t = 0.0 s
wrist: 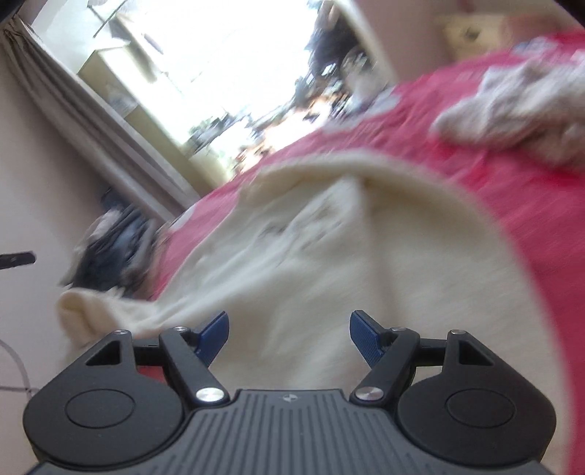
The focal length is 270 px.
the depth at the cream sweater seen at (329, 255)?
about 10.7 inches

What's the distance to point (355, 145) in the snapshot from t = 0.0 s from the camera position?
about 18.8 inches

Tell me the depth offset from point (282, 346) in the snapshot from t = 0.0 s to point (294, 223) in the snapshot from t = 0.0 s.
about 4.5 inches

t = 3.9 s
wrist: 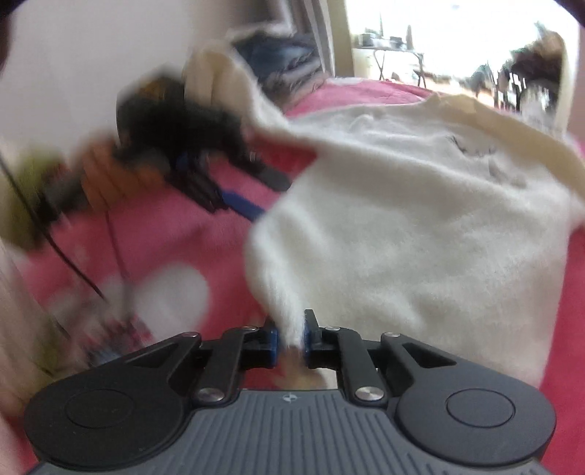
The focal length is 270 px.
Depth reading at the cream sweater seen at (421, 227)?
about 9.0 inches

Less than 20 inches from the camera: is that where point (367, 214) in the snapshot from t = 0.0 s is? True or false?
true

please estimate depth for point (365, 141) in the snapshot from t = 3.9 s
about 14.0 inches

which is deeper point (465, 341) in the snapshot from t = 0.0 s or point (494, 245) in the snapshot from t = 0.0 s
point (494, 245) in the snapshot from t = 0.0 s

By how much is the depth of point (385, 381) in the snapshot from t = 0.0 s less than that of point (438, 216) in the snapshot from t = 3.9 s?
6.6 inches

